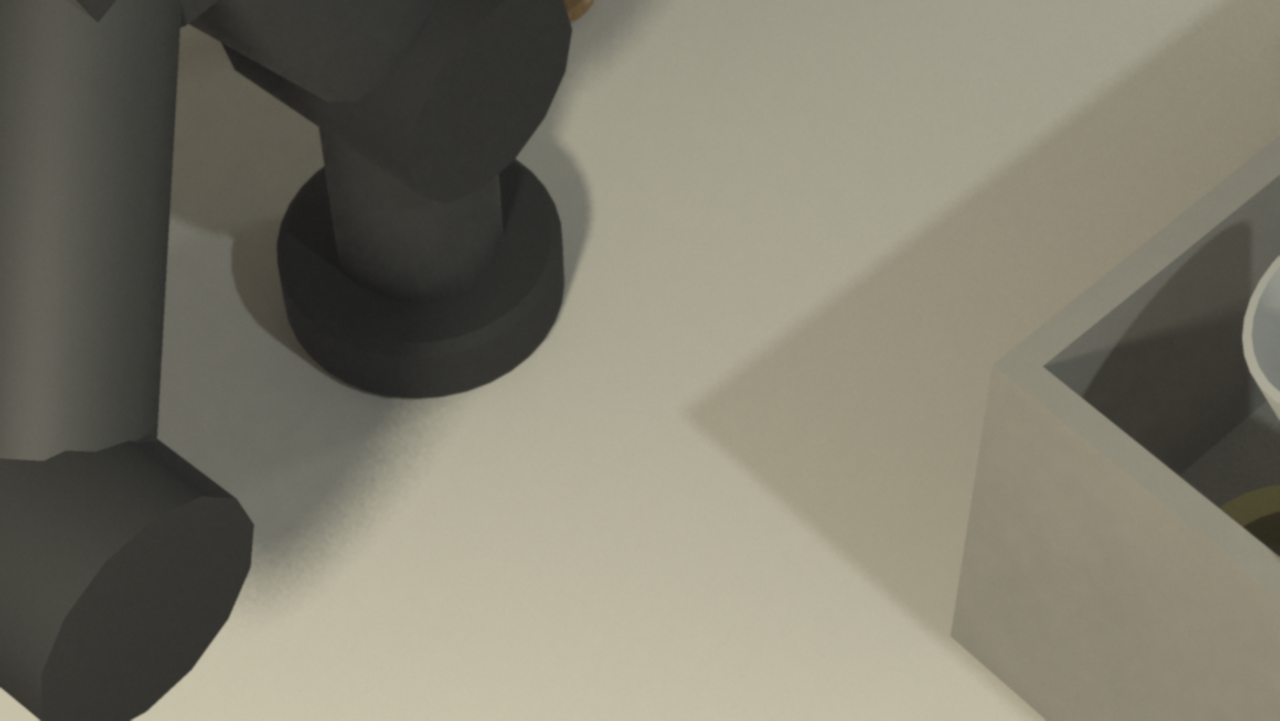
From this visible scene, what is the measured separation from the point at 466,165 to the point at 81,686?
275 millimetres

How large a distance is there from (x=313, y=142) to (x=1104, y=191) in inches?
12.94

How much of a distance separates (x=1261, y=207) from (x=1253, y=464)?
0.514 ft

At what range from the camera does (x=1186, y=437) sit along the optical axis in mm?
1077

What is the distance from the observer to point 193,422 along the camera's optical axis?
112.2cm

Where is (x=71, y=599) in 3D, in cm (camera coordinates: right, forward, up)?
(-15.9, 80.5, -6.7)

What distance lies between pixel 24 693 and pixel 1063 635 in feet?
1.194

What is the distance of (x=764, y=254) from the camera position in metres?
1.168

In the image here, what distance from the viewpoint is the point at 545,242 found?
112.8 cm

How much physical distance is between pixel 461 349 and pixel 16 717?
8.44 inches

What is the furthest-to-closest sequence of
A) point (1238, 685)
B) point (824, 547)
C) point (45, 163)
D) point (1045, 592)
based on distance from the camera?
1. point (824, 547)
2. point (1045, 592)
3. point (1238, 685)
4. point (45, 163)

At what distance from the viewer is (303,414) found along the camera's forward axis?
1.123 metres

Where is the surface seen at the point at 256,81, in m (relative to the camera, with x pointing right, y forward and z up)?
(-0.139, 1.045, 0.101)

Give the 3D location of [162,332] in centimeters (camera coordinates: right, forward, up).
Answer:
(-14.1, 85.2, 0.8)

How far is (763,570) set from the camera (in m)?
1.080

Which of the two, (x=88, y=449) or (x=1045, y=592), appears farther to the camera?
(x=1045, y=592)

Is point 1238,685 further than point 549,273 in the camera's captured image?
No

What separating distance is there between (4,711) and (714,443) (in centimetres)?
28.4

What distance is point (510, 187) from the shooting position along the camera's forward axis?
114.5cm

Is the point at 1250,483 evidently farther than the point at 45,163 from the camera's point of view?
Yes

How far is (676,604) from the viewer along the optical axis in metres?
1.072

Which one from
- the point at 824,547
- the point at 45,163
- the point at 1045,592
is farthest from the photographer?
the point at 824,547

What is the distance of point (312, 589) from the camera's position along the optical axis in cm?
107.7
